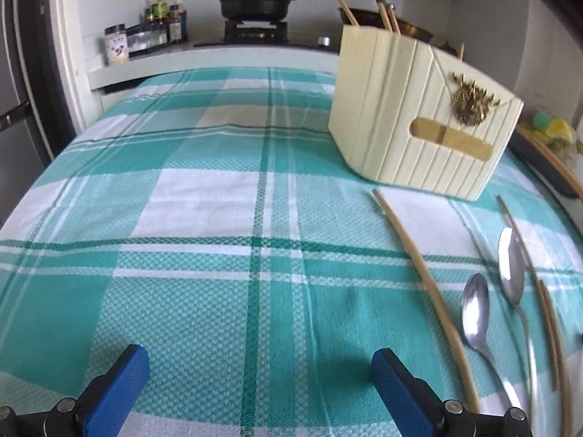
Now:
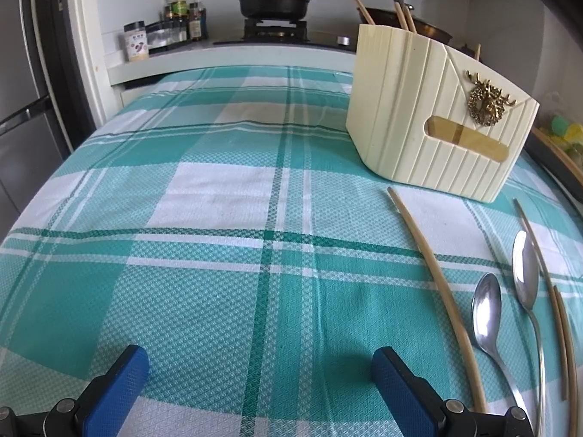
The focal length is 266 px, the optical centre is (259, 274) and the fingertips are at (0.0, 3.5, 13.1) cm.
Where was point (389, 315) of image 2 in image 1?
[379, 317]
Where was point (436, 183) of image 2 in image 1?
[421, 183]
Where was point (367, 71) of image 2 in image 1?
[352, 73]
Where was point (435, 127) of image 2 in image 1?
[419, 128]
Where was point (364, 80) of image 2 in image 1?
[348, 83]
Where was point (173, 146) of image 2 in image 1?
[155, 152]
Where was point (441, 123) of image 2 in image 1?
[425, 124]
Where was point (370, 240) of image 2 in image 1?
[358, 243]
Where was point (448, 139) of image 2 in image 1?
[432, 140]
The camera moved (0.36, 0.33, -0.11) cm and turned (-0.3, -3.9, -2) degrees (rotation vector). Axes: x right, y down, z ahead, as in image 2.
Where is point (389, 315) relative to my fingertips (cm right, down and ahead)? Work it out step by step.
In image 1: (379, 317)
Lens distortion: too large to triangulate
Depth by eye ≈ 12.2 cm
Right of the camera ≈ 6.6 cm
Down from the camera ≈ 2.1 cm
From the fingertips = (right, down, depth) − fingertips = (6.6, 2.1, 12.2) − (0.0, 3.5, 13.1) = (6.6, -1.4, -0.9) cm
Between the fingers? no
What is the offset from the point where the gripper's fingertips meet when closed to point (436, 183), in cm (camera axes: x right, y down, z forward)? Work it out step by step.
In image 1: (421, 183)
Lens distortion: too large to triangulate
Depth by eye ≈ 18.0 cm
Right of the camera ≈ 15.1 cm
Down from the camera ≈ -7.8 cm
From the fingertips = (right, down, depth) − fingertips = (15.1, -7.8, 18.0) − (0.0, 3.5, 13.1) = (15.1, -11.3, 4.9) cm
Between the fingers? no
